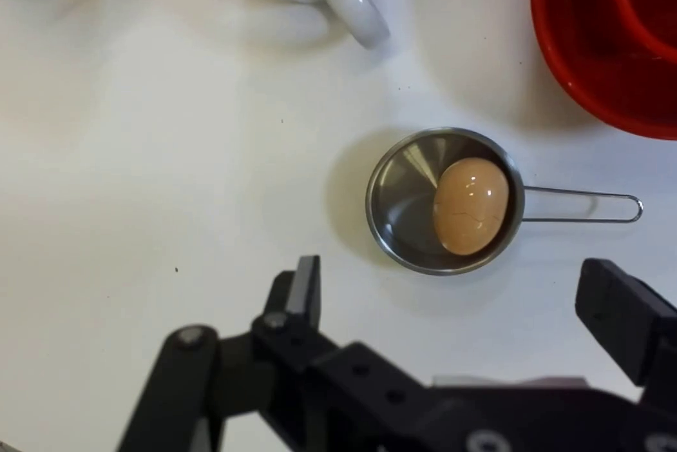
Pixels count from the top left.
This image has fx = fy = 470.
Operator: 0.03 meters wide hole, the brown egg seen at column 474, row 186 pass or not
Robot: No
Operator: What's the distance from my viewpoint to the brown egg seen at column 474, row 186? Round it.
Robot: Roughly 0.28 meters
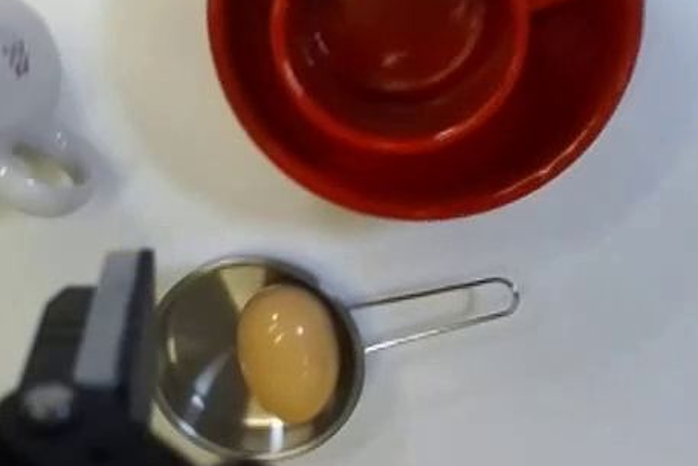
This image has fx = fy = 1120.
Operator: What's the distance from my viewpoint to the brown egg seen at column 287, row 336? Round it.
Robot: Roughly 0.48 meters
